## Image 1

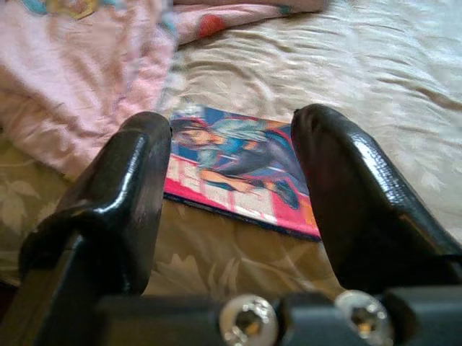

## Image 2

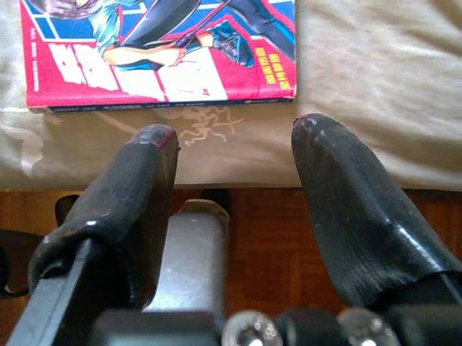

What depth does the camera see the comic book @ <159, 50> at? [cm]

20.7

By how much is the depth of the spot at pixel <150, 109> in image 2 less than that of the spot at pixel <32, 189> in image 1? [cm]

8.1

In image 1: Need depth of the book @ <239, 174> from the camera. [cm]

31.0

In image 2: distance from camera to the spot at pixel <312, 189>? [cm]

8.4

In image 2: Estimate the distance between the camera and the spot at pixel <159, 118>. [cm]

22.2

